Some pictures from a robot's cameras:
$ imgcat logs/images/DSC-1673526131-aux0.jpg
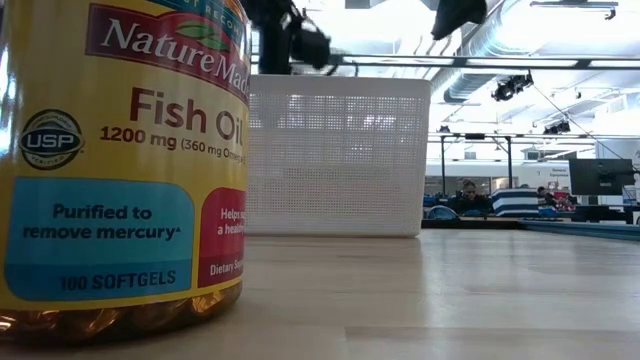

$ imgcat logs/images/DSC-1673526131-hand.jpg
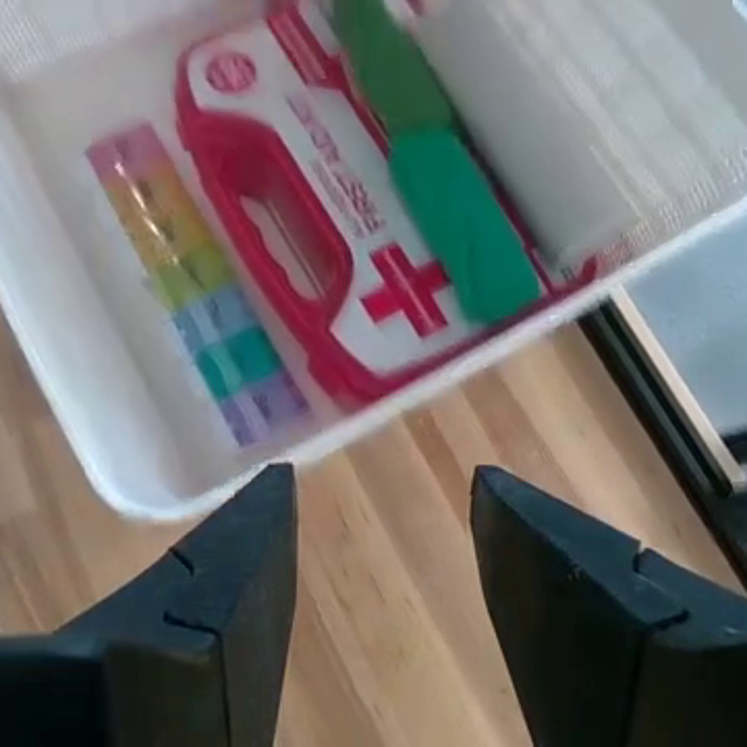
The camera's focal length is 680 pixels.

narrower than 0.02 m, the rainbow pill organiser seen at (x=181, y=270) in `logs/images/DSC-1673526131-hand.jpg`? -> Nope
